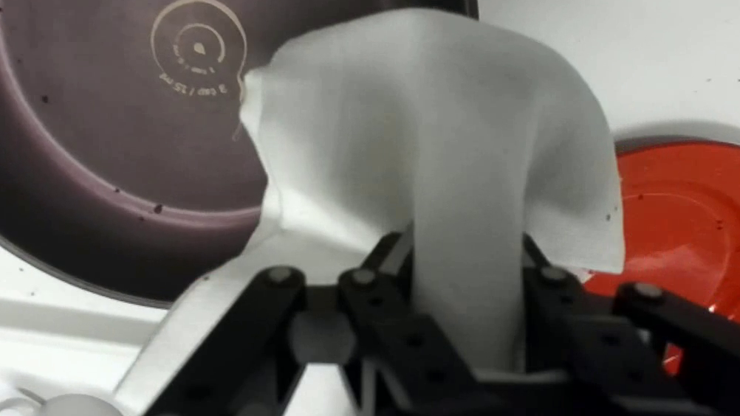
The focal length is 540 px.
Question: What distance is the surface at (218,383) from the camera at? Reply in plain English.
Answer: From where the picture was taken, the surface at (218,383) is about 9.3 centimetres away.

Question: How far is the surface at (218,383) from the surface at (80,205)? Reply in plain English.
Answer: The segment joining the surface at (218,383) and the surface at (80,205) has a length of 29.9 centimetres.

Question: what is distance of the surface at (475,250) to the camera
Reply in plain English.
Answer: In this image, the depth of the surface at (475,250) is roughly 13.3 centimetres.

Question: Compute the depth of the surface at (80,205) in camera coordinates. Reply in plain English.
Answer: The camera is separated from the surface at (80,205) by 34.2 centimetres.

Question: Which is the closer of the two, the surface at (458,247) or the surface at (389,405)? Reply in plain English.
Answer: In the comparison between the surface at (458,247) and the surface at (389,405), the closer to the camera is the surface at (389,405).

Question: What distance separates the surface at (458,247) from the surface at (435,348)? Reply in plain English.
Answer: Measured in 3D, the distance from the surface at (458,247) to the surface at (435,348) is 4.1 centimetres.

Question: Estimate depth: the surface at (435,348). Reply in plain English.
Answer: The z-distance from the camera to the surface at (435,348) is 9.8 centimetres.

Question: Can you tell how far the surface at (688,320) is from the camera? Reply in plain English.
Answer: Seen from the camera, the surface at (688,320) lies at a depth of 11.4 centimetres.

